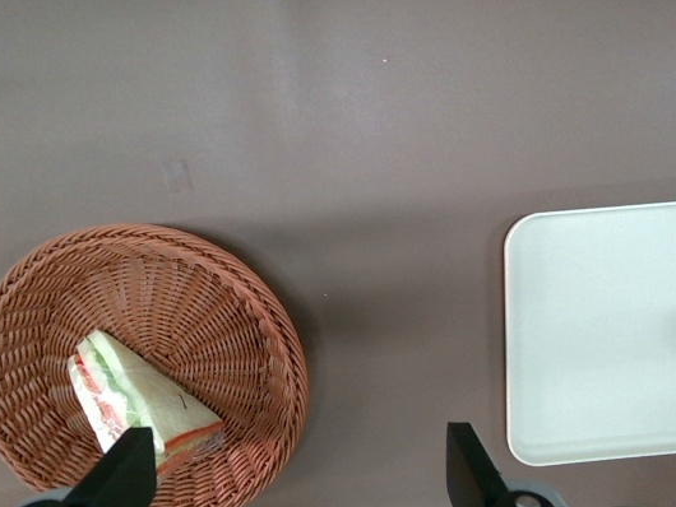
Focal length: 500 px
dist the sandwich at 135,404 to the basket at 197,308, in millimetres? Tell me briefly.

The sandwich at 135,404 and the basket at 197,308 sit about 100 mm from each other.

dist the spot at 404,144 to the spot at 675,259, in millimetres? Tell me briefly.

The spot at 404,144 and the spot at 675,259 sit about 289 mm from each other.

dist the spot at 38,149 to the spot at 38,296, in millimetres? Tell me briefly.

The spot at 38,149 and the spot at 38,296 sit about 135 mm from each other.

